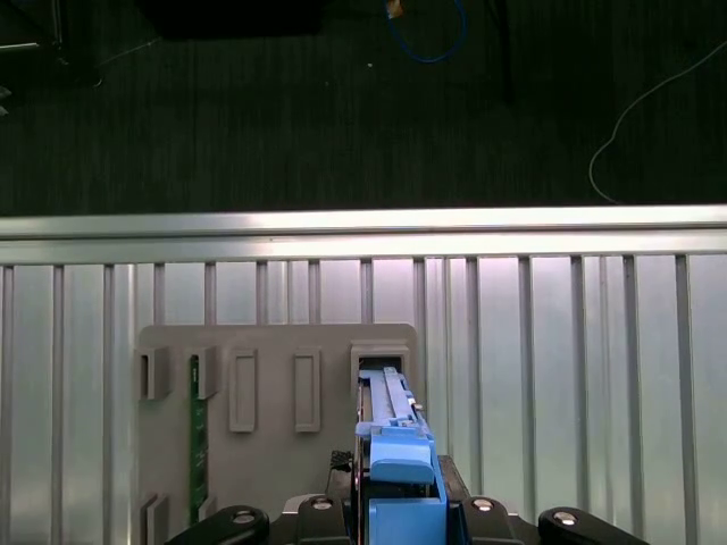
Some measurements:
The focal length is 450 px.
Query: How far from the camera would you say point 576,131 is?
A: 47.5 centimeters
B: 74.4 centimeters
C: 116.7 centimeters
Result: C
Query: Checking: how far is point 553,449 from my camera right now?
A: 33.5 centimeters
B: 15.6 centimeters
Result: A
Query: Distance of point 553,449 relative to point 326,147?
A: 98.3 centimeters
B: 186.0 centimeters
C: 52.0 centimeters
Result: A
